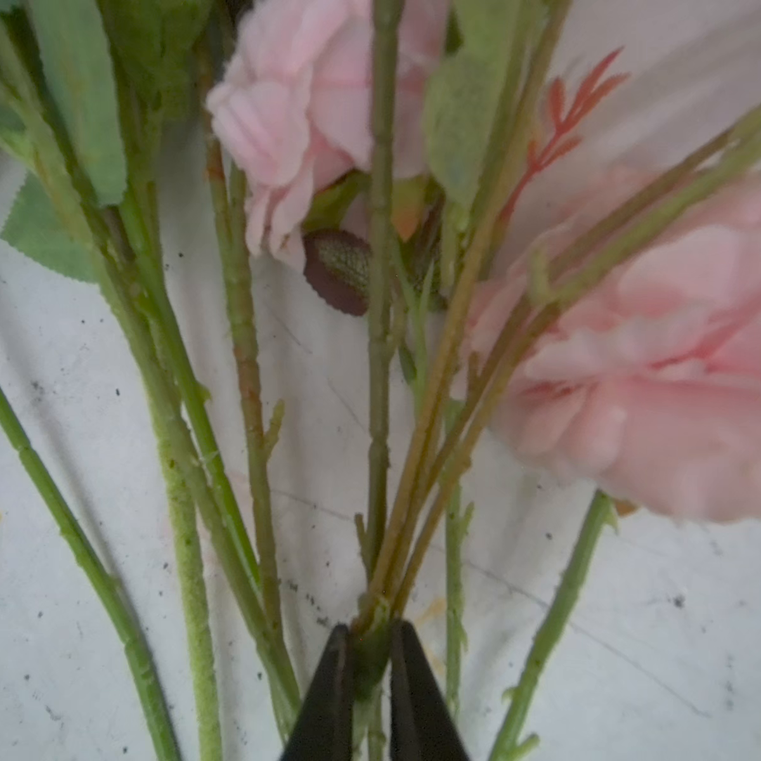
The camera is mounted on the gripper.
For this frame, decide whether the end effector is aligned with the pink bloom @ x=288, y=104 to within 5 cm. Nope
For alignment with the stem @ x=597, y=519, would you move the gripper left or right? Right
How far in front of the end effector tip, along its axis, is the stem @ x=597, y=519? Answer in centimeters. ~2.5 cm
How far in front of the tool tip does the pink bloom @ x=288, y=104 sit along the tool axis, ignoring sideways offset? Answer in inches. ~1.3 in
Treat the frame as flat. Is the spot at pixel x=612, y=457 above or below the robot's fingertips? Above
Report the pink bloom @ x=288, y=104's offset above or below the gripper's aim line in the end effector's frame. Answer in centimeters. Up: 9.8 cm
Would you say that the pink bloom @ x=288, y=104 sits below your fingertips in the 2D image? Nope
